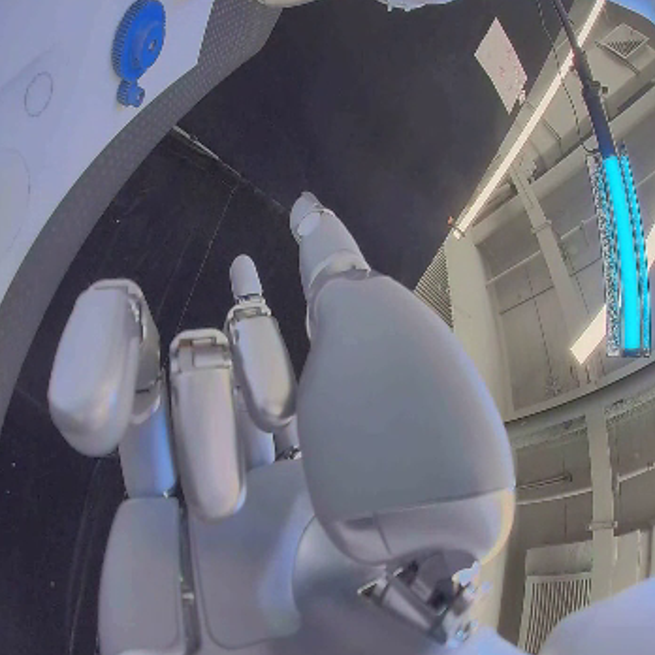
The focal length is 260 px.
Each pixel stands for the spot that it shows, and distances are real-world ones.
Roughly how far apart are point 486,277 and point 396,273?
242.2 cm

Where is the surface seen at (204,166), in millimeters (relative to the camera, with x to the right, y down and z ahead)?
(-481, -499, 837)

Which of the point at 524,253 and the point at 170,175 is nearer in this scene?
the point at 170,175

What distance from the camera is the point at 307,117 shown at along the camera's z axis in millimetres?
838

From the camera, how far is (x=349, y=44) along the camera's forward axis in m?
0.689

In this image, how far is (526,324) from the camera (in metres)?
2.381

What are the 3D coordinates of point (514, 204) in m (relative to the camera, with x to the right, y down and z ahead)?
(2.296, -1.157, 2.455)

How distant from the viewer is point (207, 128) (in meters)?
0.815

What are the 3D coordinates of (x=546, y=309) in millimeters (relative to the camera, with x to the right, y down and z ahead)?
(2384, -112, 2164)

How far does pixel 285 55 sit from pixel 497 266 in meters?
3.224

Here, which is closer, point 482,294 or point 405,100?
point 405,100

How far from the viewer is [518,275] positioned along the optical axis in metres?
2.588

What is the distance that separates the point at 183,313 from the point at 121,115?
619 millimetres

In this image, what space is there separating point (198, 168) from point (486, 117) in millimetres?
1234

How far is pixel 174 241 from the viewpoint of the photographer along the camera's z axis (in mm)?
722

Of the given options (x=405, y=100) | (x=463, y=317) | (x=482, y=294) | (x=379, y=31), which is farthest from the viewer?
(x=482, y=294)

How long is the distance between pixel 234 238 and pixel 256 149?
312mm

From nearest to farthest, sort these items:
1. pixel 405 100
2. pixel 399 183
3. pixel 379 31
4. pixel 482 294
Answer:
pixel 379 31, pixel 405 100, pixel 399 183, pixel 482 294

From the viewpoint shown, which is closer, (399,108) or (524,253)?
(399,108)

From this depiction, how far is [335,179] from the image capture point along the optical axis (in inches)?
38.52

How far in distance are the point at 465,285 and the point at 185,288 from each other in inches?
97.93

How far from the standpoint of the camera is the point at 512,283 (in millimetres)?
2661

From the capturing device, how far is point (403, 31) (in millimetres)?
661
